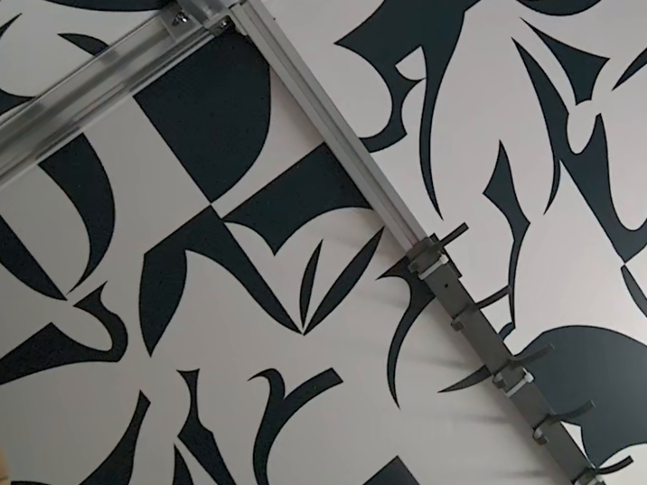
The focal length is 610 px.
Point (464, 299) sits 64 centimeters from the camera.
Straight-line distance, point (153, 382) to point (464, 299): 34 centimeters.
The Euclidean distance from point (607, 231) to point (208, 277) measures 45 centimeters.
